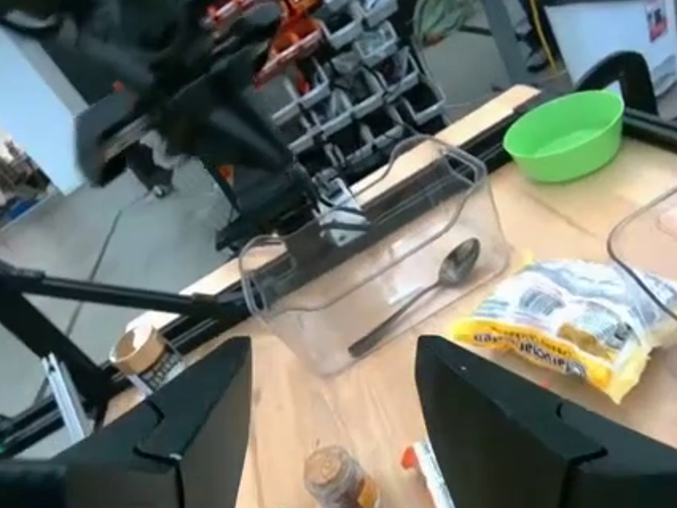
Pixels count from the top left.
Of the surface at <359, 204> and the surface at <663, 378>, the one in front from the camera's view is the surface at <663, 378>.
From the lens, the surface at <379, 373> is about 49.4 centimetres away.
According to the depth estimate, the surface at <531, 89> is 79.6 centimetres from the camera.
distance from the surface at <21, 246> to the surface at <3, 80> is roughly 161.1 centimetres
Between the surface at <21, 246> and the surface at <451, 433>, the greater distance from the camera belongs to the surface at <21, 246>.
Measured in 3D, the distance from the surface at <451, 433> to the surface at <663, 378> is 34.5 centimetres.
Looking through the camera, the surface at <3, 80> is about 454.7 centimetres away.
